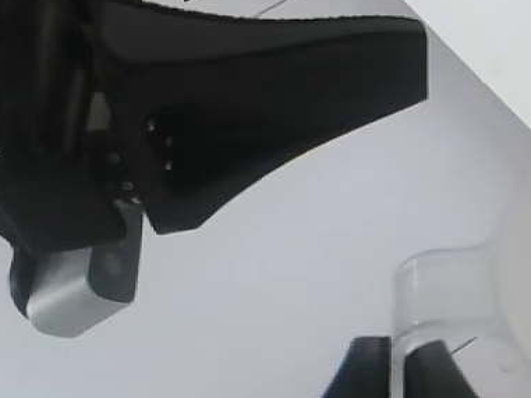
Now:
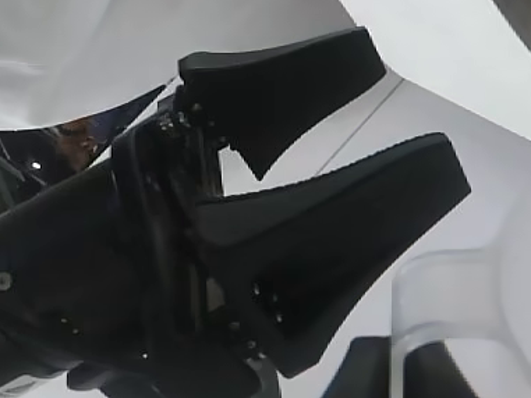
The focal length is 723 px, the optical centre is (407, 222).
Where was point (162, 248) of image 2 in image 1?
[48, 36]
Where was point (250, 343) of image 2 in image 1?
[126, 183]
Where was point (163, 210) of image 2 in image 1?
out of view
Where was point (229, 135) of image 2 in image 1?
out of view
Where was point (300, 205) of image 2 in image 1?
[234, 44]
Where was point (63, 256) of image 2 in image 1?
out of view
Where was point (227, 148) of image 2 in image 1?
out of view
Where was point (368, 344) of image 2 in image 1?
on the gripper
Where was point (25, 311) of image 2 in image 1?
out of view
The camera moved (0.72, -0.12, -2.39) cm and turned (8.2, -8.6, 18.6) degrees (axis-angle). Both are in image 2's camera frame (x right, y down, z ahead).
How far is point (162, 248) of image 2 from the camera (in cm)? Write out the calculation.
Same point in image 1: (48, 36)
Lens distortion: small
With the camera's turn undone = (48, 36) rotated by (-8.2, 8.6, -18.6) degrees = (157, 247)
Disparity in x = 157 - 162 = -5 px, too small to triangulate
Depth by eye ≈ 19.2 cm
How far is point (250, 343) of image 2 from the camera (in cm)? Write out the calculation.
Same point in image 1: (126, 183)
Lens distortion: small
With the camera's turn undone = (126, 183) rotated by (-8.2, 8.6, -18.6) degrees = (260, 356)
Disparity in y = 356 - 343 = 13 px
Pixels from centre = 356 - 222 = 134 px
Depth = (focal length · move down - pixels from centre · move ahead) / disparity = (723 · (-0.12) - 134 · (-2.39)) / 13 = (-86.76 - (-320.26)) / 13 = 233.5 / 13 = 18.0 cm
